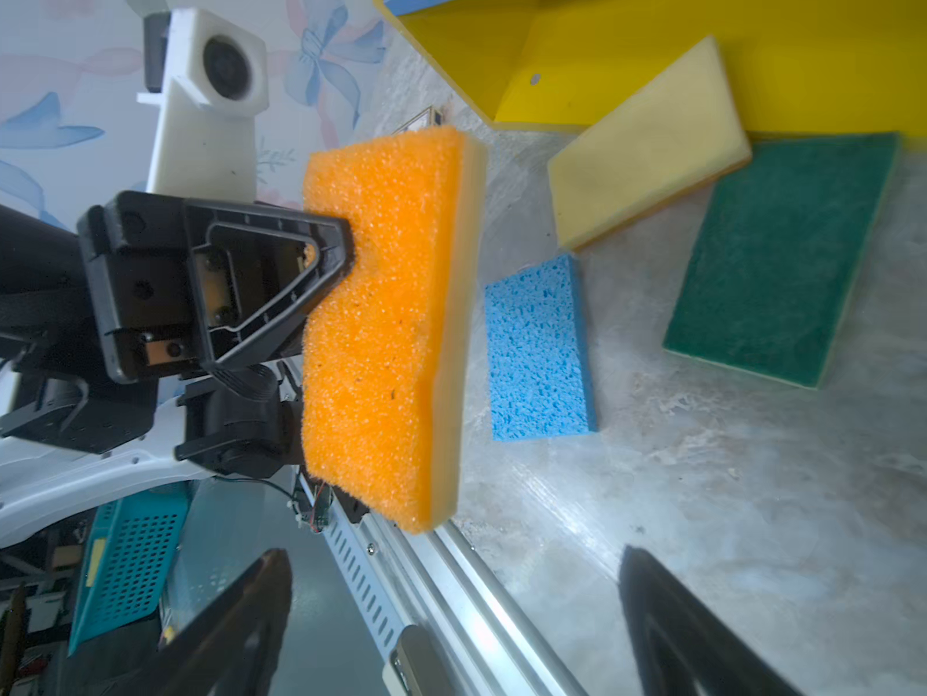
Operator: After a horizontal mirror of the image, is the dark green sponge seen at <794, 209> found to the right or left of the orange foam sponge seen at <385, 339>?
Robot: left
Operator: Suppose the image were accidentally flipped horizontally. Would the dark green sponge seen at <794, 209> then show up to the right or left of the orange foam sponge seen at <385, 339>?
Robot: left
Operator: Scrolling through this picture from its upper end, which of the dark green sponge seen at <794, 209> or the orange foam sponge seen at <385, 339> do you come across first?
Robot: the dark green sponge
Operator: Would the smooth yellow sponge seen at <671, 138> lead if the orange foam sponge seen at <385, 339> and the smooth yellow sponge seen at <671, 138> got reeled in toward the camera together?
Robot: no
